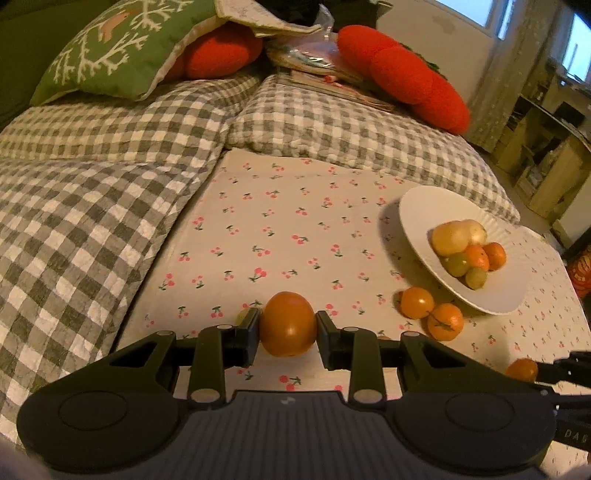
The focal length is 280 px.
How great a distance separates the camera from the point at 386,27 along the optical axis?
1477 mm

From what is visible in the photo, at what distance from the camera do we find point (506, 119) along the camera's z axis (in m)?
1.510

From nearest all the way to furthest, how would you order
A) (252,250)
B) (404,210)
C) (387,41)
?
(252,250) < (404,210) < (387,41)

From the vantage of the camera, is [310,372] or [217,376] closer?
[217,376]

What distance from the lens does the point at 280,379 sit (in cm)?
19.7

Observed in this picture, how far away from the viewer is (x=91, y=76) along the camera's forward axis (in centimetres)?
26.8

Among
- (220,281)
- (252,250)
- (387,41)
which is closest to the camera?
(220,281)

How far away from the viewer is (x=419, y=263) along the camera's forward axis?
0.305 meters

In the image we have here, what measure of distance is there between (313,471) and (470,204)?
427 millimetres

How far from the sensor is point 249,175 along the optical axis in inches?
13.81

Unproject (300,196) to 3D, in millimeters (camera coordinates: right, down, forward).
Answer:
(17, -70, 339)

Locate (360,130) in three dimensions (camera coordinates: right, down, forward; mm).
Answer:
(114, -190, 388)

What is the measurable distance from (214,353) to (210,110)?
337mm

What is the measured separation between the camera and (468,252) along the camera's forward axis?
280 millimetres

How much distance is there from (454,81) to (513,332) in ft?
7.671

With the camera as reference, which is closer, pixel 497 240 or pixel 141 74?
pixel 141 74

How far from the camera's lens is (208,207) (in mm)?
303

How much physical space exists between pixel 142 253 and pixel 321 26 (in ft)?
2.066

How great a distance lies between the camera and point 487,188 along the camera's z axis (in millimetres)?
418

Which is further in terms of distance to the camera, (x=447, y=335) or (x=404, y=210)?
(x=404, y=210)

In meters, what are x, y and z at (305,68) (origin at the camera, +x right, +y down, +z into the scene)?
(0.040, -0.404, 0.505)

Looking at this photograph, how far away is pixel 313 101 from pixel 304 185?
6.65 inches
